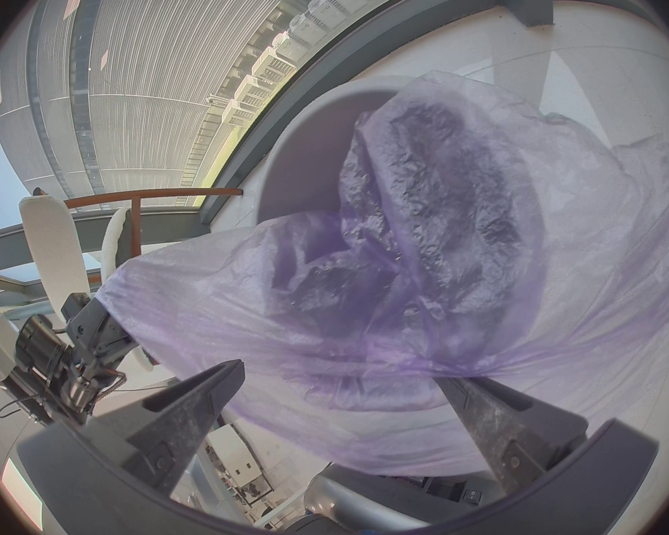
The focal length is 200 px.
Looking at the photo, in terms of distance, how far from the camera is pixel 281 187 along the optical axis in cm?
17.2

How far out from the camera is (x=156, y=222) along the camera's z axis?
2.586 feet

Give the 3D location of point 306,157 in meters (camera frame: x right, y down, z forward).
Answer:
(-0.024, -0.091, 0.151)

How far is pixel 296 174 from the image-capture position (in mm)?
164

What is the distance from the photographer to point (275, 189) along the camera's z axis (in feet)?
0.564

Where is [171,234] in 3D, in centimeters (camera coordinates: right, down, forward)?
(-84.0, -16.9, 85.1)

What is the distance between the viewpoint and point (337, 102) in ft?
0.339

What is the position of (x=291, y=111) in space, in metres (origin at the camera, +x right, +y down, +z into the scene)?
(-0.105, -0.376, 0.401)

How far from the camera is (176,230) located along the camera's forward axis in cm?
87.1

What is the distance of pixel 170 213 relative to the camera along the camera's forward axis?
83.8 centimetres

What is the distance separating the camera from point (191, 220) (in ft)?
3.050

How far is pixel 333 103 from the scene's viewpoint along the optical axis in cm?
10.5
